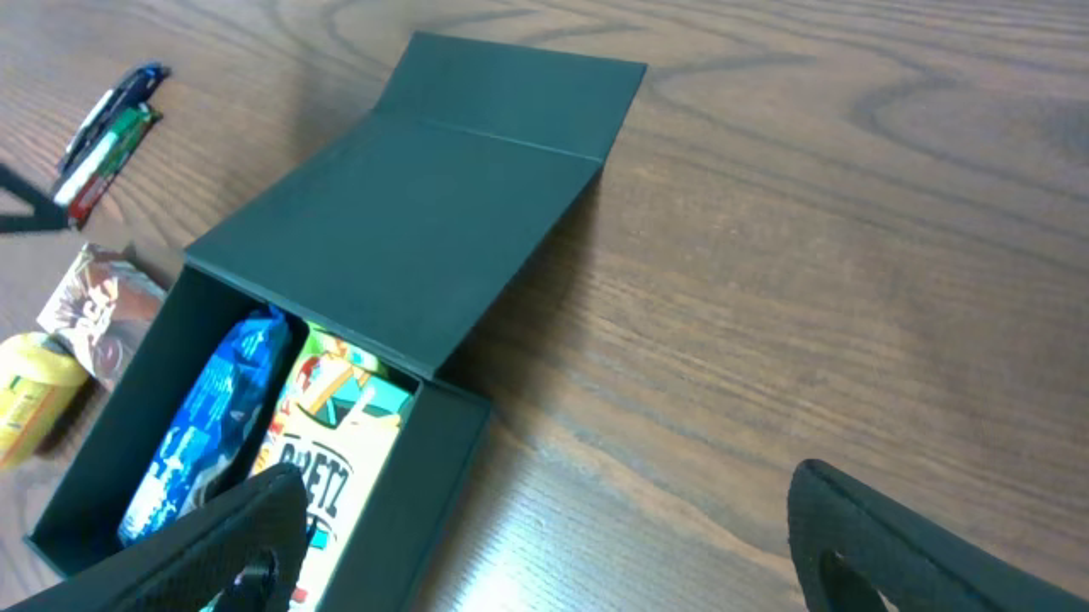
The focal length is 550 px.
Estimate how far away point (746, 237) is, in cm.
31.3
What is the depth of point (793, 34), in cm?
34.1
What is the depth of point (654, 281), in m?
0.322
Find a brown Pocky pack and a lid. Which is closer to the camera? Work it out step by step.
Brown Pocky pack: at (99, 311), depth: about 41.7 cm
Lid: at (383, 243), depth: about 32.3 cm
Compare the depths: 32.3 < 41.7
Closer: lid
